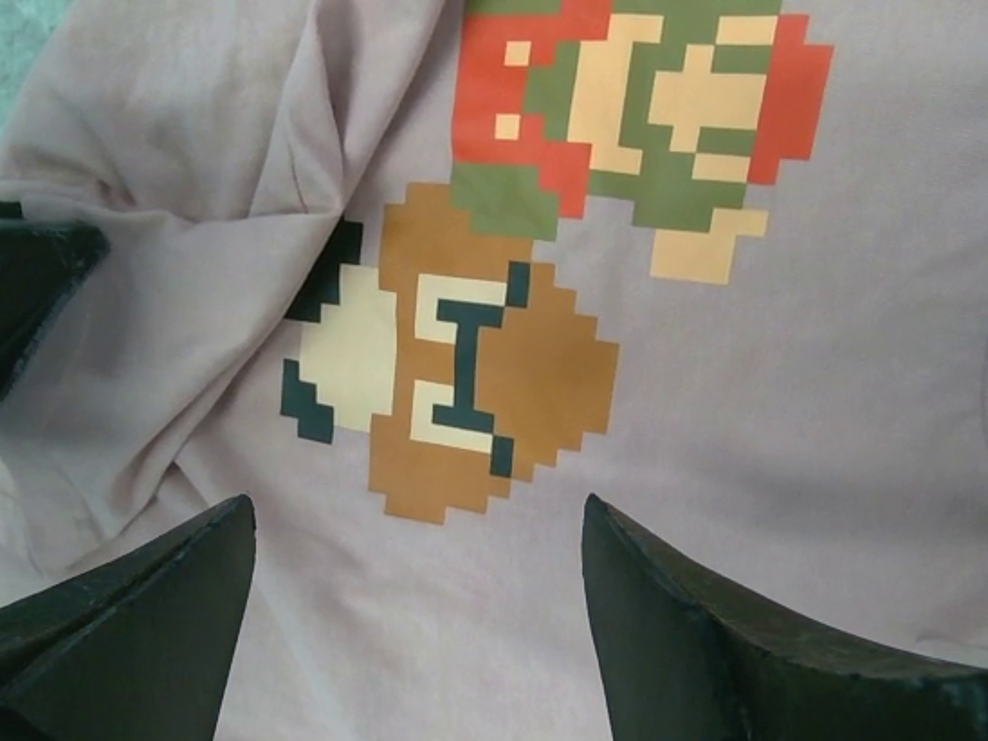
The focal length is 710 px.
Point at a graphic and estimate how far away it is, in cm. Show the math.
Position in the image: (664, 107)
Edge pixels: (454, 109), (810, 149)
Span in the image = √((810 − 454)² + (149 − 109)²) = 358 px
Real span ≈ 9.8 cm
Depth = focal length × real span / span in the image = 710 × 9.8 / 358 = 19.4 cm
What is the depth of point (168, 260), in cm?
24.5
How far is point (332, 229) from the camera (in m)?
0.229
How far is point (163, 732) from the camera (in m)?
0.101
